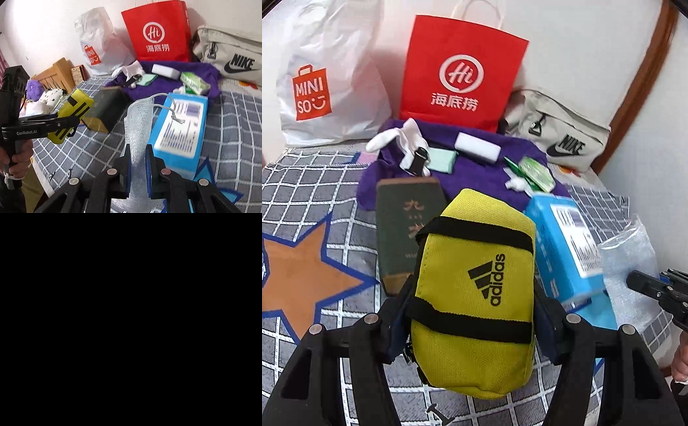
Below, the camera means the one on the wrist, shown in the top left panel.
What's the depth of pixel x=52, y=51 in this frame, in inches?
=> 37.5 in or so.
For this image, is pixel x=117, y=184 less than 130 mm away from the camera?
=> Yes.
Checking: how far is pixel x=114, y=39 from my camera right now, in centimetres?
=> Roughly 47.7 cm from the viewpoint.
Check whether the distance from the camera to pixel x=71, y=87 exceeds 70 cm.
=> Yes.
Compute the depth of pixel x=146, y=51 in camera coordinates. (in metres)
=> It's about 0.470 m away.
